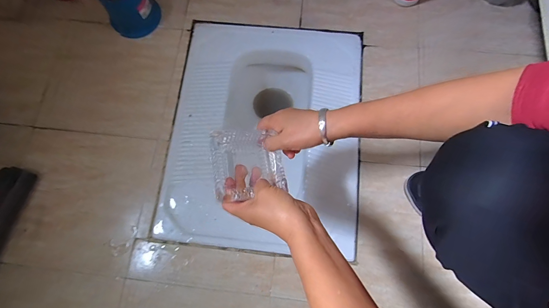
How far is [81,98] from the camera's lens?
68.6cm

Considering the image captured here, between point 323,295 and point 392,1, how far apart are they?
739mm

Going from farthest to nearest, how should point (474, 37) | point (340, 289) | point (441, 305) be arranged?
point (474, 37) > point (441, 305) > point (340, 289)

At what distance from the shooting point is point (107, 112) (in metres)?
0.677

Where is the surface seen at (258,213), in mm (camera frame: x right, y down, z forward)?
(-20, 74, 355)

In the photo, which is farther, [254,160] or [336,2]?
[336,2]

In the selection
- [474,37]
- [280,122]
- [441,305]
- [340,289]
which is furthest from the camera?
[474,37]

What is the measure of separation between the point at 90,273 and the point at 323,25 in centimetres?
78.1

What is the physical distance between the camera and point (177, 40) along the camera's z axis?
2.354ft

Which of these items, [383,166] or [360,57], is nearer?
[383,166]

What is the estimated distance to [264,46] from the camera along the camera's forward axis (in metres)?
0.709

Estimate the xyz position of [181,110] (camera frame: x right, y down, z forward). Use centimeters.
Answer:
(-22.3, -10.5, 67.8)

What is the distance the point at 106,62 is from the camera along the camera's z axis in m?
0.710

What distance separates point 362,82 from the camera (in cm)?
69.0

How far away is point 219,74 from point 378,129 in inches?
18.42

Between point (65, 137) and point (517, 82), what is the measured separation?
0.821m

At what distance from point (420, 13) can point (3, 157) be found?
1.046m

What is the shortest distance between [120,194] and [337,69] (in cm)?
58.6

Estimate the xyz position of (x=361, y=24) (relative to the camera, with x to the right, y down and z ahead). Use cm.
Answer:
(22.2, -33.0, 72.2)

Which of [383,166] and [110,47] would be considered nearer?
[383,166]

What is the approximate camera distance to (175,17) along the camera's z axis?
2.406 ft

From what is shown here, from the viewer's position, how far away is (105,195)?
62.7 cm

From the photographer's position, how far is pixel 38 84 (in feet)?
2.277
